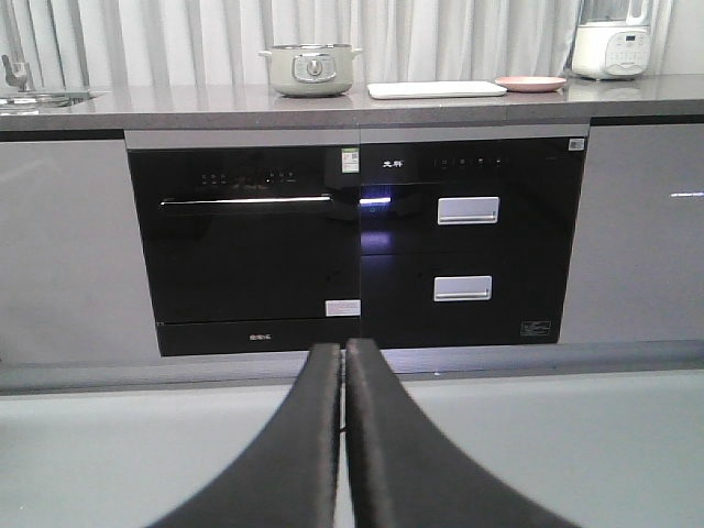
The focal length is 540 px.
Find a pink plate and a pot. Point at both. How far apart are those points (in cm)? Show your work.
Pink plate: pixel (534, 85), depth ≈ 152.2 cm
Pot: pixel (304, 70), depth ≈ 149.3 cm
Difference across the image ≈ 64.0 cm
Depth difference = 152.2 - 149.3 = 2.9 cm
Distance = √(difference across the image² + depth difference²) = √(64.0² + 2.9²) = 64.1 cm
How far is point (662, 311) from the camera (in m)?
1.609
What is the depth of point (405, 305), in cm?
157.0
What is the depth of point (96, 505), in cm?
123.9
